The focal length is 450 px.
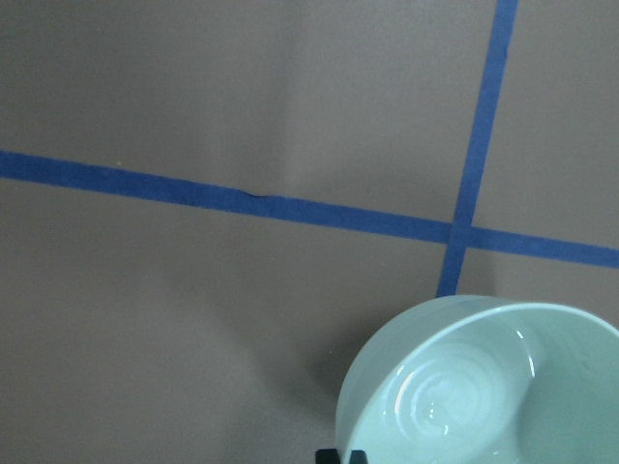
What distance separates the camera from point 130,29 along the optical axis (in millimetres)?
154

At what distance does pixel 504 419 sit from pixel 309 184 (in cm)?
14.2

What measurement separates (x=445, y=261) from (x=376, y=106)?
72mm

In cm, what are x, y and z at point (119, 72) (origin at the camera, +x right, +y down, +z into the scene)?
(-6.7, -5.7, 15.8)

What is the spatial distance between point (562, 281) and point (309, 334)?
12.0 cm

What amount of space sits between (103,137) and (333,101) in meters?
0.086

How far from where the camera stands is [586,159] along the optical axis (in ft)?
0.645

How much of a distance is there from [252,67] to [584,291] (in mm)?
179

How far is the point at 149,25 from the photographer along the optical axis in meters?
0.155

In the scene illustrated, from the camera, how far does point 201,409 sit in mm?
184

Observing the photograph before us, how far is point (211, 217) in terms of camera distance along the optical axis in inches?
6.78

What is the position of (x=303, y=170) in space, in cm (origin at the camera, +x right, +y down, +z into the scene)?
(-0.2, -2.5, 17.5)

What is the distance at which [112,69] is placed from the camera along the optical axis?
15.7 cm

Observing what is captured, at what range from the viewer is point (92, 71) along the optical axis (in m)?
0.156

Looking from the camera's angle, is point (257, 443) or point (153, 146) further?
point (257, 443)

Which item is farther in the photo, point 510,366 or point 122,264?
point 510,366

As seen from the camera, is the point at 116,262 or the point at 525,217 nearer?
the point at 116,262

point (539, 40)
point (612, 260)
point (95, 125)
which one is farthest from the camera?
point (612, 260)

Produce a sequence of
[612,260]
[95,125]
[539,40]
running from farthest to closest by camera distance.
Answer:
1. [612,260]
2. [539,40]
3. [95,125]

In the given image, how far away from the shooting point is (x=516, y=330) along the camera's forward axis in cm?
19.5

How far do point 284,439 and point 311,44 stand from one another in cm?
16.2

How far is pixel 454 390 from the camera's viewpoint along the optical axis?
7.93 inches

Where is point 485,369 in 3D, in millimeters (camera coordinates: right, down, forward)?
(79, 61, 202)
